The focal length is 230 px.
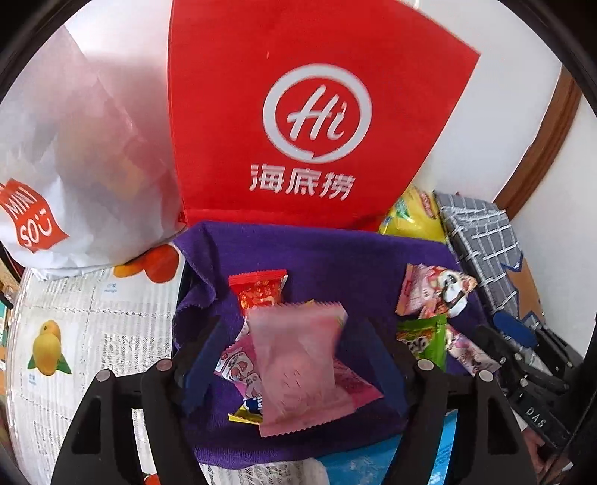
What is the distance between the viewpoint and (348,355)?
0.20m

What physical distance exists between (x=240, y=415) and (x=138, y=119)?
0.909 feet

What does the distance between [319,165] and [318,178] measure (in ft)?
0.05

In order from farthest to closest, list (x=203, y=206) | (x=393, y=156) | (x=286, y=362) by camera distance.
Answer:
1. (x=203, y=206)
2. (x=393, y=156)
3. (x=286, y=362)

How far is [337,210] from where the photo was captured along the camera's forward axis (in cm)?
22.6

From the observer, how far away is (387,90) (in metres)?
0.13

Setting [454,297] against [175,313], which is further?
[454,297]

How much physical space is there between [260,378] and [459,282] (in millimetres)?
220

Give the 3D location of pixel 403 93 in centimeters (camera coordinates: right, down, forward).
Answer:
(8.4, -12.6, 12.7)

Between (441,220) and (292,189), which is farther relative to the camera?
(441,220)

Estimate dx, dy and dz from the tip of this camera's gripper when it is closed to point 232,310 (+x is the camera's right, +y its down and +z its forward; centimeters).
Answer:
(-5.6, 1.2, 7.0)

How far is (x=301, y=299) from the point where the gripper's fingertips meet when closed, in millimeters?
91

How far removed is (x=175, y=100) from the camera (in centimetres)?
11.6

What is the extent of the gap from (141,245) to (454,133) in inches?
18.82

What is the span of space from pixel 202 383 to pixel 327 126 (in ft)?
0.59

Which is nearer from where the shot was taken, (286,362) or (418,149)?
(286,362)

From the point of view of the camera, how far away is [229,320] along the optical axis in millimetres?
195

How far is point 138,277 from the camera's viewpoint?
200mm

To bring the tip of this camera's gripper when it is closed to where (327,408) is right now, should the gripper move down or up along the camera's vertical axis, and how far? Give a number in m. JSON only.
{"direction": "down", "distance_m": 0.059}

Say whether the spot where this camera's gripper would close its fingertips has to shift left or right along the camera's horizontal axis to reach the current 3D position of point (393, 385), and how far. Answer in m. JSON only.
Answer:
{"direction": "right", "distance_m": 0.037}

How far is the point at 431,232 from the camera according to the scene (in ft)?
0.95

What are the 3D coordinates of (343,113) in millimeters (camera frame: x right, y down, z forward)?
(37, -108, 144)

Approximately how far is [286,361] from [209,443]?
3.41 inches

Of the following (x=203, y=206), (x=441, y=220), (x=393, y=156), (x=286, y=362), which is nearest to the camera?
(x=286, y=362)

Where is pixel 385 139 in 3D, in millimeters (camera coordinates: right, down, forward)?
(77, -101, 163)

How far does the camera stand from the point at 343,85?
0.12m

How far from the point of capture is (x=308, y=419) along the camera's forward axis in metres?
0.12
